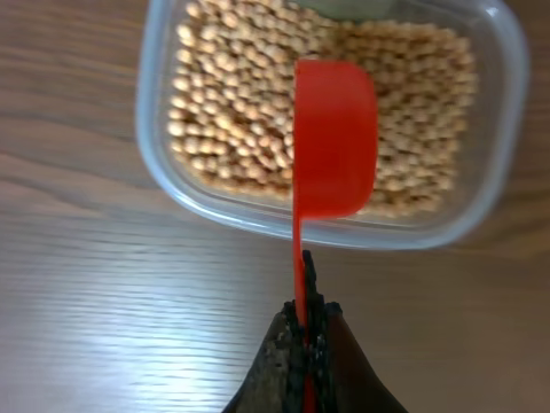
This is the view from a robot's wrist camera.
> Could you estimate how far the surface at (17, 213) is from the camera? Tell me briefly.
From the lens, the surface at (17, 213) is about 22.6cm away.
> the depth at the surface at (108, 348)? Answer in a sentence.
From the viewpoint of this photo, the surface at (108, 348) is 24.4cm away.
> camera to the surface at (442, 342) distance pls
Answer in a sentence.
The range from the camera to the surface at (442, 342) is 25.5cm.
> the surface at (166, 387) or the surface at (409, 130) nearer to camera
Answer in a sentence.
Weighing the surface at (166, 387) against the surface at (409, 130) for camera distance, the nearer is the surface at (409, 130).
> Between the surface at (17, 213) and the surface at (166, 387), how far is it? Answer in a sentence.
The straight-line distance between the surface at (166, 387) and the surface at (17, 213) is 14.2cm.
